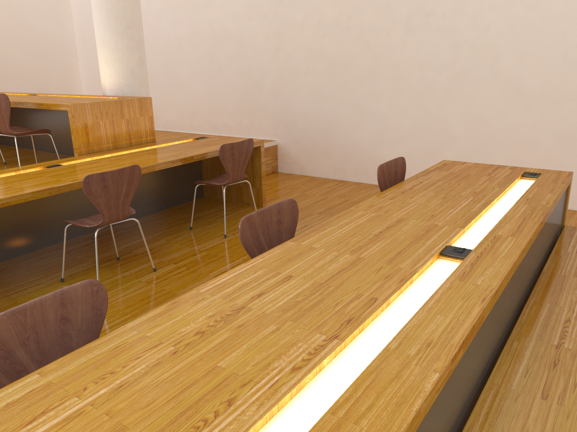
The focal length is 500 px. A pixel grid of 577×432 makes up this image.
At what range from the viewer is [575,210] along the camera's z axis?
421cm

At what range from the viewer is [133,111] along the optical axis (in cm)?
411

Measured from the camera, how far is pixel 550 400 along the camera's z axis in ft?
4.78

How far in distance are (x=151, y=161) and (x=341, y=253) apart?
2134 mm

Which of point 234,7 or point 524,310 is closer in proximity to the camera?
point 524,310

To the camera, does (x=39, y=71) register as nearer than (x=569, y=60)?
No

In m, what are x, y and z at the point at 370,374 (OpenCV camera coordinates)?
(0.18, 0.34, 1.08)

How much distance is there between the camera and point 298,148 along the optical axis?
567cm

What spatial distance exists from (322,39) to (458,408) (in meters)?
4.47

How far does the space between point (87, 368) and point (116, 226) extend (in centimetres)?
308

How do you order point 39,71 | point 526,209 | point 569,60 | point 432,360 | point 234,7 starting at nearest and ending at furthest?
point 432,360 → point 526,209 → point 569,60 → point 234,7 → point 39,71

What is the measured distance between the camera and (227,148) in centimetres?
359

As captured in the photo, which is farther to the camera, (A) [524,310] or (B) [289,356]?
(A) [524,310]

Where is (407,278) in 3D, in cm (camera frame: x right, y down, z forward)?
(37, 19, 155)

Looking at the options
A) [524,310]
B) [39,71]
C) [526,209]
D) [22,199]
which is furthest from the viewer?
[39,71]

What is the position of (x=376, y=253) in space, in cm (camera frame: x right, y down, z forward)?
(31, 13, 175)

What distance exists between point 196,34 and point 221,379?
5.71 m

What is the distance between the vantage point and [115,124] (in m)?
3.99

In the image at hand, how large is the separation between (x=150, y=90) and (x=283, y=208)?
5330 mm

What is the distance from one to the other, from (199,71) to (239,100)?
0.71 meters

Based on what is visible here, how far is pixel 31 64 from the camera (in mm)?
6962

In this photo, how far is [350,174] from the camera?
5371mm

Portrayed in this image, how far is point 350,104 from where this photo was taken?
516cm
